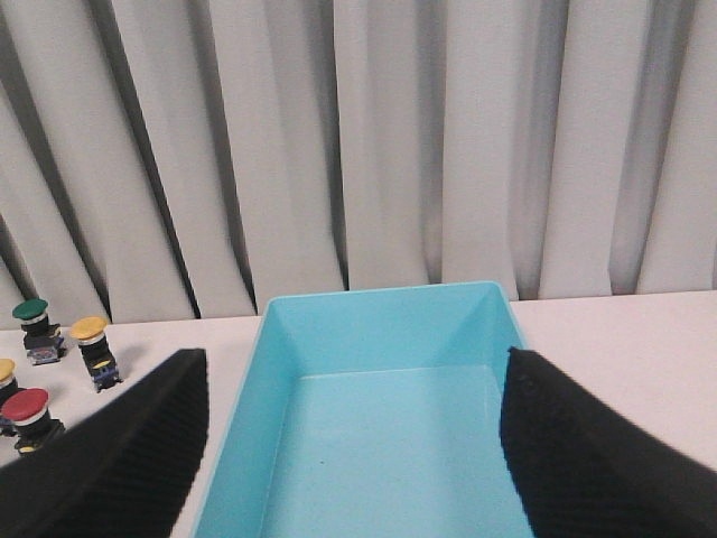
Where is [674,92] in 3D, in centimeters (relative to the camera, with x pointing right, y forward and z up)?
(34.2, 59.4, 17.4)

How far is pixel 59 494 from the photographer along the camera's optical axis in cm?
6.3

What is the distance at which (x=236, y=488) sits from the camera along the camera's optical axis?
400 millimetres

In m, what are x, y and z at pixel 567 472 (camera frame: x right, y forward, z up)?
(0.034, 0.088, -0.034)

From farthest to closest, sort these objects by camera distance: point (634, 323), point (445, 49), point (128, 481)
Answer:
point (634, 323)
point (445, 49)
point (128, 481)

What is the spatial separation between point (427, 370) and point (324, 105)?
0.315 meters

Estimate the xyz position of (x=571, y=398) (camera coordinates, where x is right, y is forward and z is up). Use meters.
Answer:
(0.036, 0.092, -0.024)

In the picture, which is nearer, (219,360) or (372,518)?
(372,518)

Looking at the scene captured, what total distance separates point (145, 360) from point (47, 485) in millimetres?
662

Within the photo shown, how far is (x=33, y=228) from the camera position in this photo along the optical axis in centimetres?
68.2

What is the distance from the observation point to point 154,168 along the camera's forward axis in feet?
2.182

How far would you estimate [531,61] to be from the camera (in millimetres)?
575

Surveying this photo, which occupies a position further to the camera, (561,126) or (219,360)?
(219,360)

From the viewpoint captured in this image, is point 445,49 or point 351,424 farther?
point 445,49

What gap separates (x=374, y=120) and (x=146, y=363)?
399mm

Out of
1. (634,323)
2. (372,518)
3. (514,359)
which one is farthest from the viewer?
(634,323)

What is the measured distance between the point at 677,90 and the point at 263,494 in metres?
0.577

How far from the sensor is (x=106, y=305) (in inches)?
30.33

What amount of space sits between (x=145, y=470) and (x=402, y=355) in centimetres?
53.5

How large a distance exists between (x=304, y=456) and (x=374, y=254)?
0.872 feet

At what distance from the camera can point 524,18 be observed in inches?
21.60

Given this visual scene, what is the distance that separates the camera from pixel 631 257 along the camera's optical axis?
27.50 inches

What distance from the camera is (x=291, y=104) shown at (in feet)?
1.955
